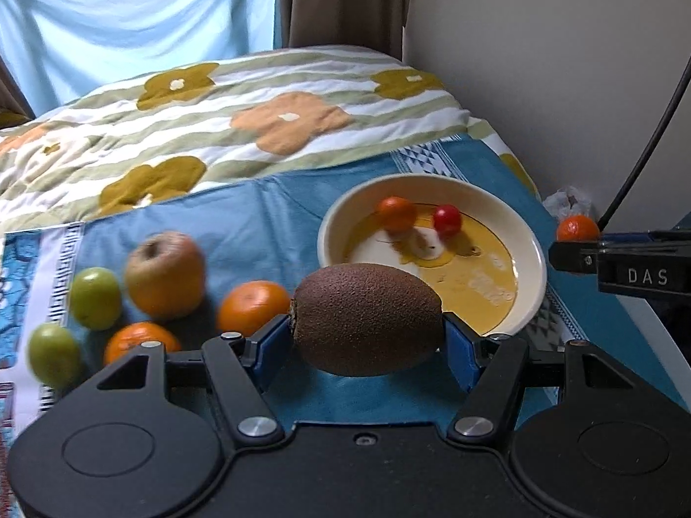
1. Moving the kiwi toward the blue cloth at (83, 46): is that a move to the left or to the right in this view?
left
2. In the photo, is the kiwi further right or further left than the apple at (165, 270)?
right
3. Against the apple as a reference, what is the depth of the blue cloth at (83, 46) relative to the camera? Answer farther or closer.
farther
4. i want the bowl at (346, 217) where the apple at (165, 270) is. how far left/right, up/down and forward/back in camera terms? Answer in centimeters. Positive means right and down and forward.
(-13.3, 4.4, -9.8)
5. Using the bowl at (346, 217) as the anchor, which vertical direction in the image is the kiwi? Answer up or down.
down
